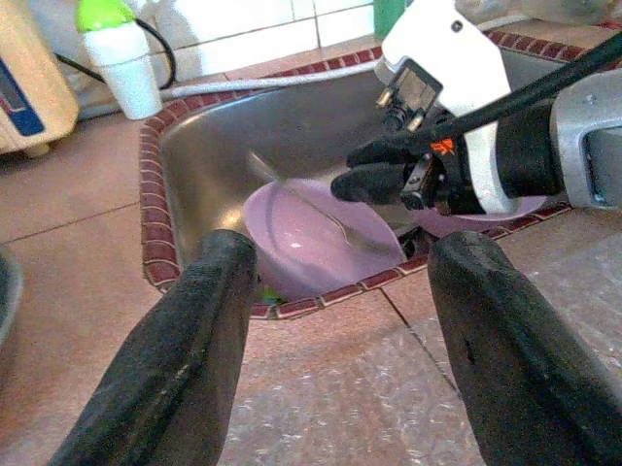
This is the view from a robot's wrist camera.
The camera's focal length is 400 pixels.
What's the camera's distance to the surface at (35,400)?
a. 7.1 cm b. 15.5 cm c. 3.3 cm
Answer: b
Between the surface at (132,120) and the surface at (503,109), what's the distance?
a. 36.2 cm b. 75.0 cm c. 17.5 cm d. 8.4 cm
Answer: a
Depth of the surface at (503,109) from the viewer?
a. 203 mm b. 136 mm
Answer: b
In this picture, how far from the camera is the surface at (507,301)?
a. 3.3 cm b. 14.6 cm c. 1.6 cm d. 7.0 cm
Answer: d
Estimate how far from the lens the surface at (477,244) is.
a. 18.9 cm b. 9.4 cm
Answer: b
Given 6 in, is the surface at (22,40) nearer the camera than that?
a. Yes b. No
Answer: b
